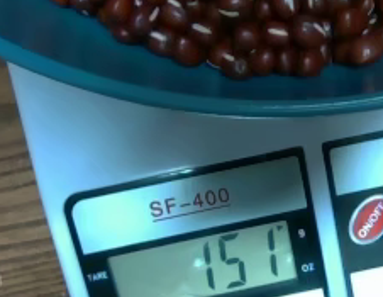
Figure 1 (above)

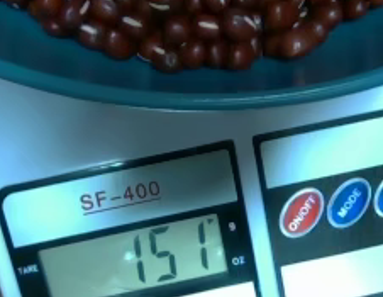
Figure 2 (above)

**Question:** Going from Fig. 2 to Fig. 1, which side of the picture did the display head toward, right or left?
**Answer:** right

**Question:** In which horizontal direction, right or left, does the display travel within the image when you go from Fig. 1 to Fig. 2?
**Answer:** left

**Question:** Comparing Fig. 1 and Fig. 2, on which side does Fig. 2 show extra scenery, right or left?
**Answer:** right

